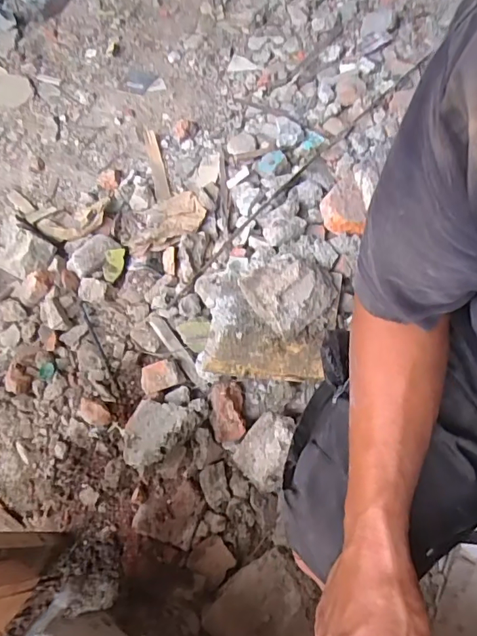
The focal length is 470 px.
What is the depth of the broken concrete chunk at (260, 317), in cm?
78.8
